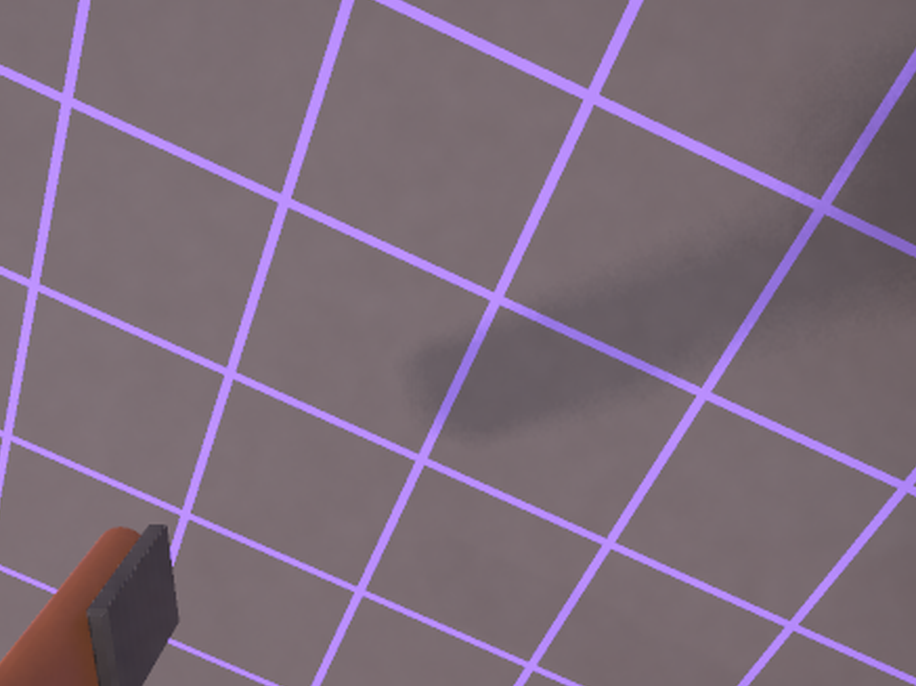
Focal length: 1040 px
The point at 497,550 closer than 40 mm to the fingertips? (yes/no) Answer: yes
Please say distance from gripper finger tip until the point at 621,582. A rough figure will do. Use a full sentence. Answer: The point at 621,582 sits 2 cm from the gripper's fingertips.
